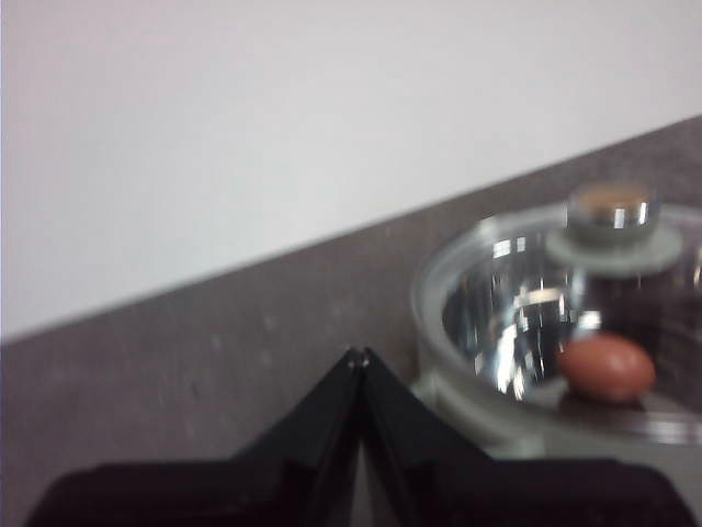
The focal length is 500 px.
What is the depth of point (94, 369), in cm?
56.5
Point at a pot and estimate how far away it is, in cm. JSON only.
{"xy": [438, 390], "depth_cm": 27.1}
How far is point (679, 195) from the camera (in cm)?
70.4
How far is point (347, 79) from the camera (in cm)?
71.8
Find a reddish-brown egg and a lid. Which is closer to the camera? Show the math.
Reddish-brown egg: pixel (607, 368), depth ≈ 31.5 cm
Lid: pixel (609, 215), depth ≈ 26.2 cm
Depths: 26.2 < 31.5
Closer: lid
